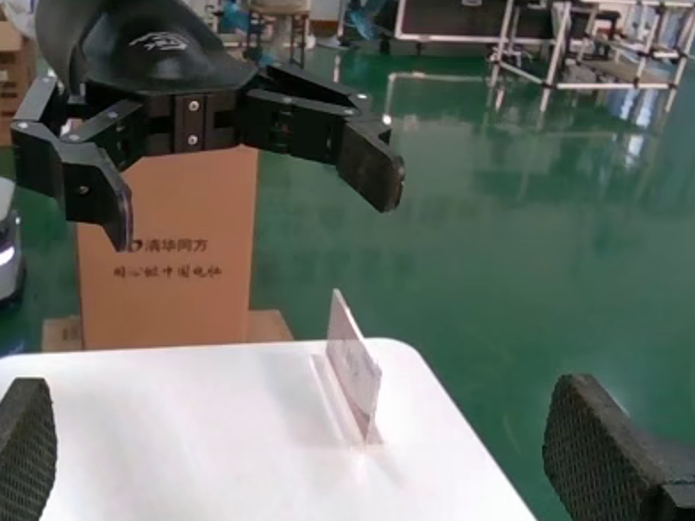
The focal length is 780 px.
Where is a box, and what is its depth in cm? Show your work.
Position in the image: (164, 292)
Endpoints: (78, 253), (252, 244)
Apparent size = sqrt((252 - 78)^2 + (253 - 244)^2) = 174 px
Real size ≈ 34.5 cm
Depth = focal length * real size / apparent size = 780 * 34.5 / 174 = 154.7 cm
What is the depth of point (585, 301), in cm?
250.4
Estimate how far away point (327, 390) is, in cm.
91.1
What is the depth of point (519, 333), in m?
2.340
